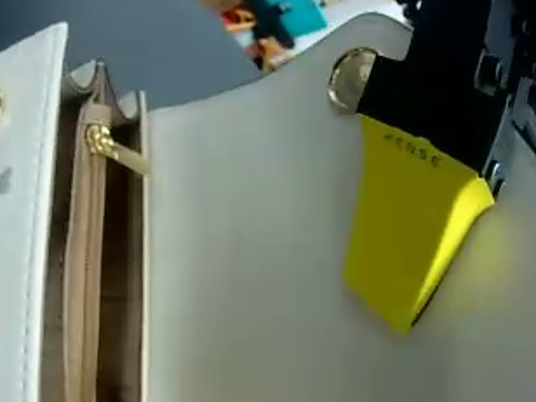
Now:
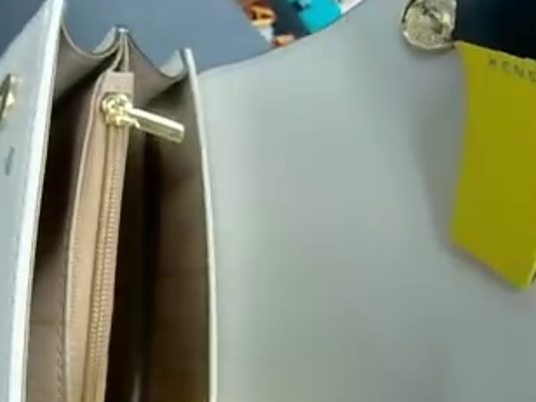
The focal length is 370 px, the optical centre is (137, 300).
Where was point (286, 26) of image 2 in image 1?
[266, 30]
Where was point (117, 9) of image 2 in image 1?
[88, 21]
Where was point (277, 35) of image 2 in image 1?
[258, 39]
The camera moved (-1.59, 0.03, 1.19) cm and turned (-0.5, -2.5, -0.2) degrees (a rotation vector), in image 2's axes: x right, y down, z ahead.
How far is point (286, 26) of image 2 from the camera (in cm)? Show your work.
Match in image 1: (266, 30)
Lens distortion: too large to triangulate
Depth ≈ 101.9 cm
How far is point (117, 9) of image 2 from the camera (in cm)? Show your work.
Match in image 1: (88, 21)
Lens distortion: too large to triangulate
Depth ≈ 27.3 cm
